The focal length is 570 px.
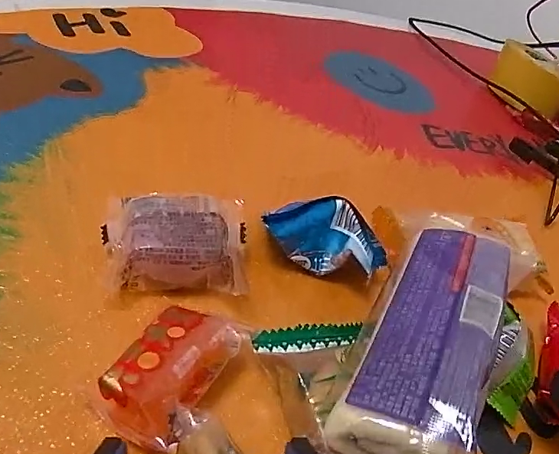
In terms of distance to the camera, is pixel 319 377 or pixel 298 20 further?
pixel 298 20

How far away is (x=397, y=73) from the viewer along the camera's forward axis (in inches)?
18.33

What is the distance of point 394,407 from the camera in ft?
0.530

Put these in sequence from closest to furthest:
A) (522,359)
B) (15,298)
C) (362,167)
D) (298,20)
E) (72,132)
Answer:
(15,298)
(522,359)
(72,132)
(362,167)
(298,20)

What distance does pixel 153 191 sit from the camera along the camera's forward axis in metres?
0.266

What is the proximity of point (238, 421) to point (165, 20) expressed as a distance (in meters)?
0.326

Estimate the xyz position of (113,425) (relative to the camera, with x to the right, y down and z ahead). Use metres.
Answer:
(-0.051, 0.061, 0.163)

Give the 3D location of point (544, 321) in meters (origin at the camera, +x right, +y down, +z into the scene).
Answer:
(0.149, 0.047, 0.291)

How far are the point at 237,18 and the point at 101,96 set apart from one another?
18.4 cm

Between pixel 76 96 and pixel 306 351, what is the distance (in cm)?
20.4

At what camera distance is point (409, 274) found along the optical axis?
21.2cm

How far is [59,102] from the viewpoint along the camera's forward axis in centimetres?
29.8

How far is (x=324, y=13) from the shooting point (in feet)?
1.731

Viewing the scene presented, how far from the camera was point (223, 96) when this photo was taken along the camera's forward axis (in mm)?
348

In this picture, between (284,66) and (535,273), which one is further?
(284,66)

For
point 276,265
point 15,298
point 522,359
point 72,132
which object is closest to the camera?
point 15,298

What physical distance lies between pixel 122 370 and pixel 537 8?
1.007 metres

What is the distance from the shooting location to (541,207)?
1.265 feet

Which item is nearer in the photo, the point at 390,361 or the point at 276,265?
the point at 390,361

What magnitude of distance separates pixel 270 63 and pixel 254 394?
272 millimetres

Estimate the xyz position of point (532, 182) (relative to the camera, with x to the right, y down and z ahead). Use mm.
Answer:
(195, -39, 409)

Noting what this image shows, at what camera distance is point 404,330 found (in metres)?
0.187

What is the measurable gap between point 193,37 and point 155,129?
0.436ft
